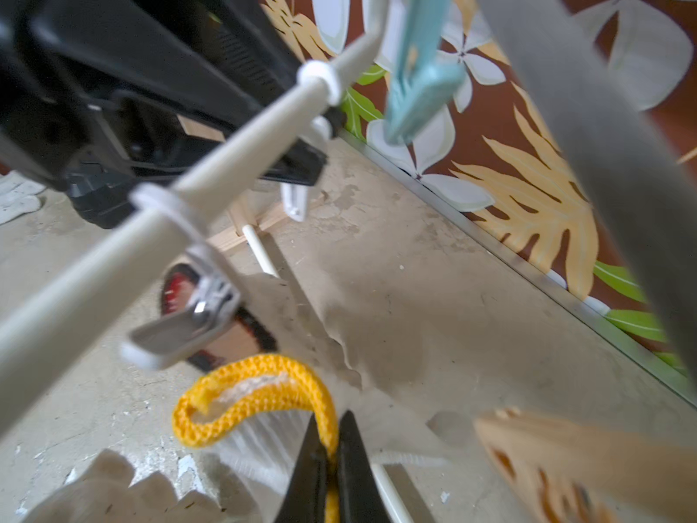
Is the point at column 498, row 134 or the point at column 3, row 227 the nearer one?
The point at column 498, row 134
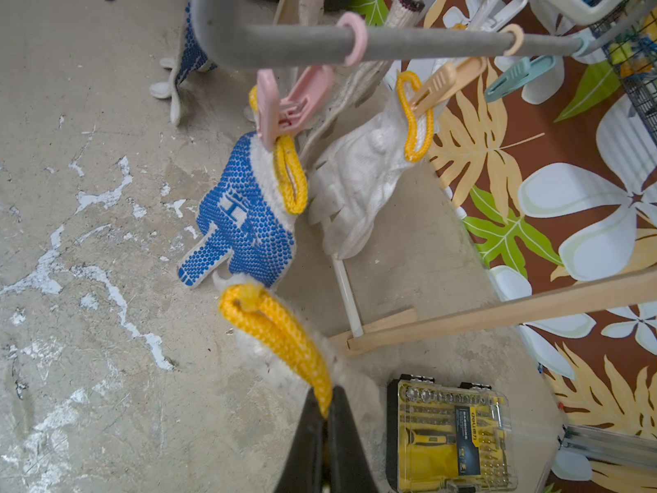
Is the point at column 466, row 439 or the point at column 554, row 261 the nearer one?
The point at column 466, row 439
